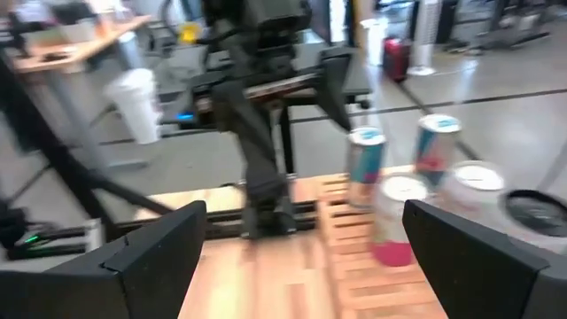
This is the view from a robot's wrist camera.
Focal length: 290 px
Operator: In gripper-forward terms, how far away is the pink-labelled can at pixel <404, 186> from the tips in centimetres? Number only.
Robot: 21
Operator: By how much, and which way, is the pink-labelled can at pixel <404, 186> off to the side of the gripper in centimetres? Number only. Count left as positive.
Robot: -13
